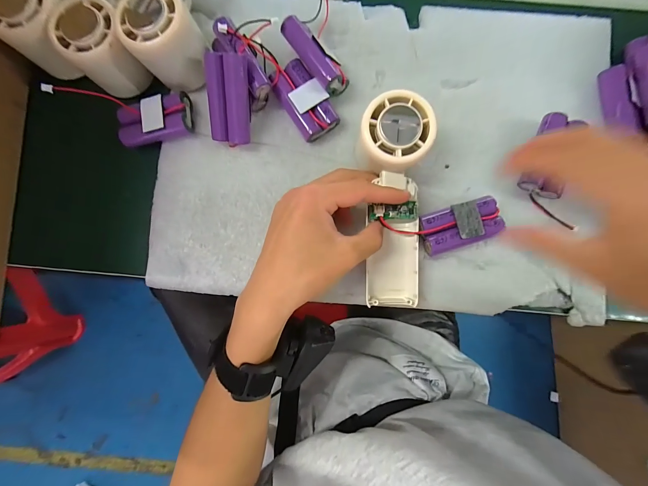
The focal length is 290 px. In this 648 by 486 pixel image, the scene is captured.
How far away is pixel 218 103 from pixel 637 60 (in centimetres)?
36.6

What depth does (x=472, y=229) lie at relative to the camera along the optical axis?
0.24 meters

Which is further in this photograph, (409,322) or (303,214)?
(409,322)

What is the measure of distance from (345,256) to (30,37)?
0.988 feet

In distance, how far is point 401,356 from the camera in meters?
0.37

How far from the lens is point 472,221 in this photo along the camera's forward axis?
0.784ft

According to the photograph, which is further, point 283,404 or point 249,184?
point 283,404

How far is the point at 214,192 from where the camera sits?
0.26m

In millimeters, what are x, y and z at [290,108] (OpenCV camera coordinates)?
(-29, -118, 256)

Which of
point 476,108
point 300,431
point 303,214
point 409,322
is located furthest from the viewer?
point 409,322

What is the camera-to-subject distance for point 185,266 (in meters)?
0.26

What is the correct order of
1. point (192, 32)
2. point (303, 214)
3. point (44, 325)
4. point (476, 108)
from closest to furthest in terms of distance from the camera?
1. point (303, 214)
2. point (192, 32)
3. point (476, 108)
4. point (44, 325)

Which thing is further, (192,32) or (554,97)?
(554,97)

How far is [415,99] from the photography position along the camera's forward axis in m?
0.21

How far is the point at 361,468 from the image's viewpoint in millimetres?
241

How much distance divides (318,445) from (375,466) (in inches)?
2.54

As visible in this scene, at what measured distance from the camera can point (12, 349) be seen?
81.7cm

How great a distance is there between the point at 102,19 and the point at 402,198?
0.898ft

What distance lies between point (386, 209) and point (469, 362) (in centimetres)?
30.8

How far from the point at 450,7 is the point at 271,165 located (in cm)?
22.7

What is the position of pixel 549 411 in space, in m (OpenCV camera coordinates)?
(0.742, 0.555, 0.953)

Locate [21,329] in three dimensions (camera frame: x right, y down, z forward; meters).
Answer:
(-0.844, 0.241, 0.810)

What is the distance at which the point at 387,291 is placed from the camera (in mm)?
251
